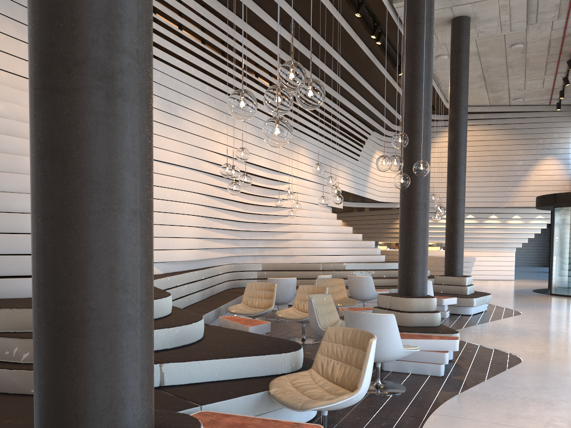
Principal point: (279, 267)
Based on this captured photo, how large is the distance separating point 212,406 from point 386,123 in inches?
597

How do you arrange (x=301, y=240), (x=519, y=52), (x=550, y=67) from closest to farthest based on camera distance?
(x=301, y=240) < (x=519, y=52) < (x=550, y=67)

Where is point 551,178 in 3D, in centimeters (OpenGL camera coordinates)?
(937, 305, -1694)

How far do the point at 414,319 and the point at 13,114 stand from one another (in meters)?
4.90

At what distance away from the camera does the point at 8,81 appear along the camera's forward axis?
4.92 m

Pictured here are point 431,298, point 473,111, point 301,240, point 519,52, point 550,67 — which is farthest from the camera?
point 473,111

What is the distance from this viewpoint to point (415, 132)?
6.18 meters

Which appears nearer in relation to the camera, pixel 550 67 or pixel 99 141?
pixel 99 141

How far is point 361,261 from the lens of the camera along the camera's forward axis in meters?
12.1

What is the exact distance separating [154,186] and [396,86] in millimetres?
9540

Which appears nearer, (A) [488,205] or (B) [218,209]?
(B) [218,209]

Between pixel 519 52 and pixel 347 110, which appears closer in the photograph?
pixel 519 52

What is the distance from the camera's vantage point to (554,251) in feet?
43.9

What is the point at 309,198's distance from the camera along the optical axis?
11.9 m

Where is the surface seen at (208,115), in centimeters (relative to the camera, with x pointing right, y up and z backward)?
(-117, 247, -802)

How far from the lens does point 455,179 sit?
1015 cm

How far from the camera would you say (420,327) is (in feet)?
19.8

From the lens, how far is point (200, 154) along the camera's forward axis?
7.86m

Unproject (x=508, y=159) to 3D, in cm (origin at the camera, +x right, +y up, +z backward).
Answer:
(800, 377, -1722)

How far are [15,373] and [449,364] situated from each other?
444cm

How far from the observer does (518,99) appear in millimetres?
16005

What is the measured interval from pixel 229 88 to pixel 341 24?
3051mm

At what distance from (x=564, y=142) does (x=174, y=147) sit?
15.0 metres
